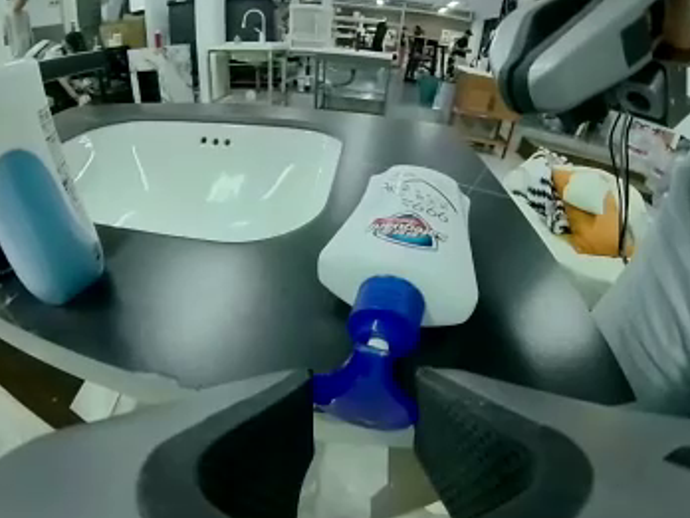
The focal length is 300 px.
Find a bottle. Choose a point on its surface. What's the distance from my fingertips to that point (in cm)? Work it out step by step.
Where the fingertips would meet: pixel (380, 363), depth ~ 11.0 cm
Bottle: pixel (397, 260), depth ~ 13.3 cm
Ahead = object depth - fingertip depth = 13.3 - 11.0 = 2.3 cm
Right of the fingertips ~ 0.9 cm
Down from the fingertips ~ -3.8 cm
Distance = sqrt(ahead**2 + right**2 + down**2) = sqrt(2.3**2 + 0.9**2 + (-3.8)**2) = 4.5 cm
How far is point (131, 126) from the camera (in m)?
0.43
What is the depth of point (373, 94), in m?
2.93
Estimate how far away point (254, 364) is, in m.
0.12
